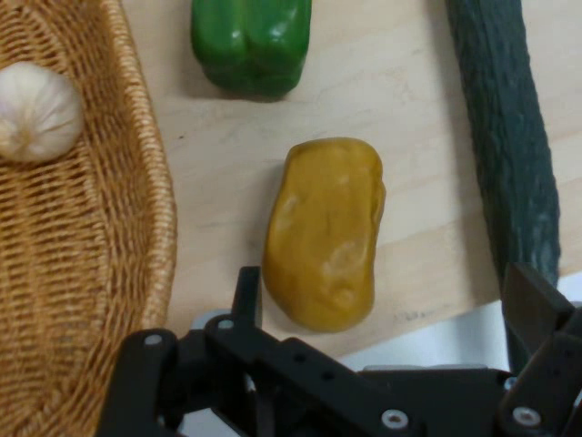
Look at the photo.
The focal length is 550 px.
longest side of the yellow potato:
8.9 cm.
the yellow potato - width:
4.9 cm.
